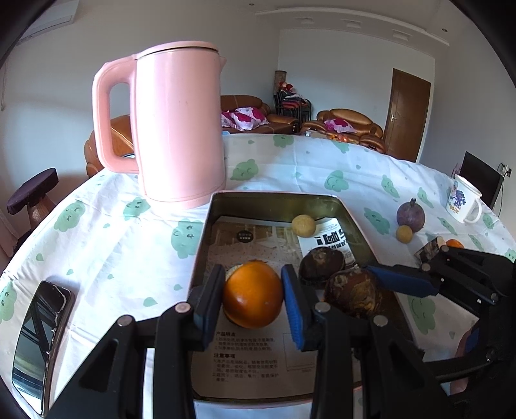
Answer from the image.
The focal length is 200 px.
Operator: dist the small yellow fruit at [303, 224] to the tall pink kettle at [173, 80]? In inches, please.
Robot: 9.0 inches.
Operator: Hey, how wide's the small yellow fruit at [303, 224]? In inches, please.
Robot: 1.1 inches.
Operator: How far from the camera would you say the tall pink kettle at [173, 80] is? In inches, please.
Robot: 6.8 inches.
